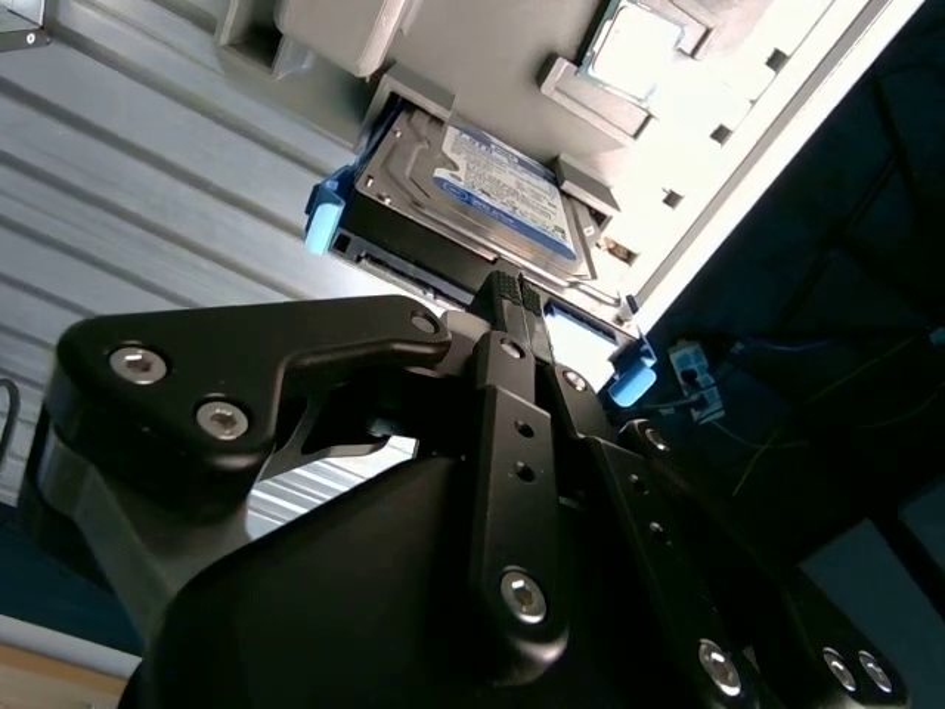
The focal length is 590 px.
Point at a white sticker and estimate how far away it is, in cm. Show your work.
Pixel: (496, 180)
Edge pixels: (443, 151), (566, 218)
Span in the image = sqrt((566 - 443)**2 + (218 - 151)**2) = 140 px
True span ~ 5.7 cm
Depth = focal length * true span / span in the image = 590 * 5.7 / 140 = 24.0 cm
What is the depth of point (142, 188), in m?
0.325
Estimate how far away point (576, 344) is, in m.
0.187
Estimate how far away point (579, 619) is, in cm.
7.5
